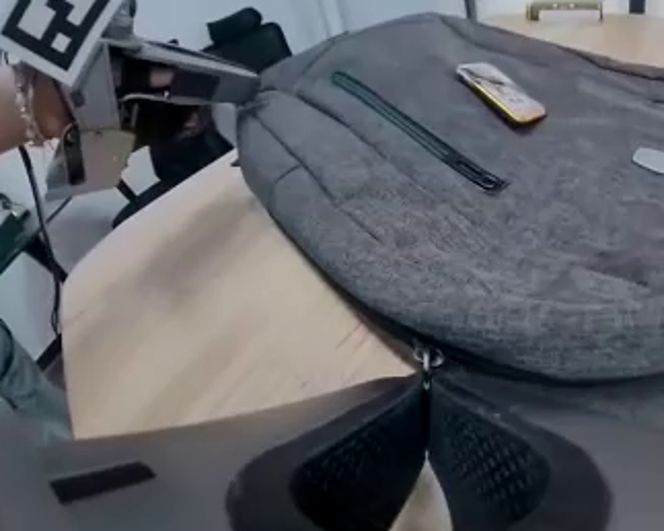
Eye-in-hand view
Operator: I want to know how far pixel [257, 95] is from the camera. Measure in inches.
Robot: 9.6
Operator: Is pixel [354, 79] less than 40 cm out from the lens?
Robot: yes
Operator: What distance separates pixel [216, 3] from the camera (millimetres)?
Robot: 1460
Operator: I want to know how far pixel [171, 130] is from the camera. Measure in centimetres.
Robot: 23.4
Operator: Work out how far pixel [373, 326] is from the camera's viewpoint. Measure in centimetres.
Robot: 15.9
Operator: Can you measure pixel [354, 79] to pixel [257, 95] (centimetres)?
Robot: 8.5
